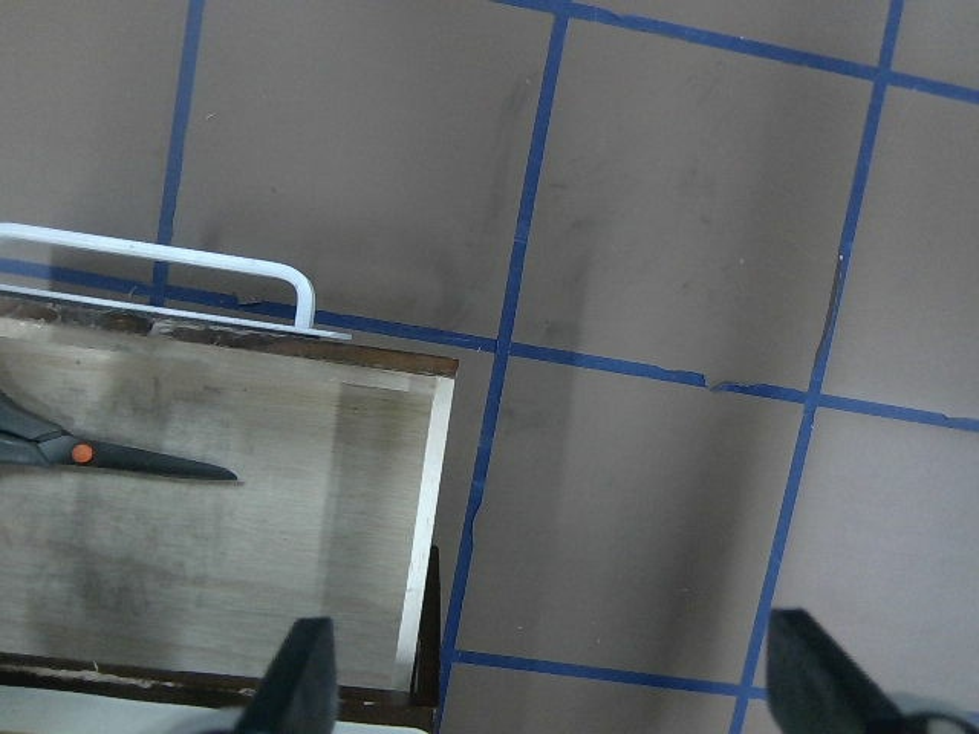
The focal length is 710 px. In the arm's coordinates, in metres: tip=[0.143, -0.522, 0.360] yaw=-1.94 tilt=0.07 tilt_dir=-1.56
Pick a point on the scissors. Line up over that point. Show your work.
Scissors: at (35, 442)
Where the gripper would land: (479, 413)
Offset right in the image ≈ -0.244 m
Offset up in the image ≈ 0.009 m (as if seen from straight overhead; perspective puts the point's pixel below the landing spot)
Image right, in the arm's axes = (cos(yaw), sin(yaw)) = (cos(-1.94), sin(-1.94)) = (-0.361, -0.933)
Image up, in the arm's axes = (-sin(yaw), cos(yaw)) = (0.933, -0.361)
Move = offset right · image right + offset up · image up = -0.244 · (-0.361, -0.933) + 0.009 · (0.933, -0.361) = (0.096, 0.224) m
New position = tip + move = (0.143, -0.522) + (0.096, 0.224) = (0.239, -0.298) m
Distance to move = √(0.096² + 0.224²) = 0.244 m
Lined up before moving (within 0.02 m)? 0.244 ≥ 0.02, so no
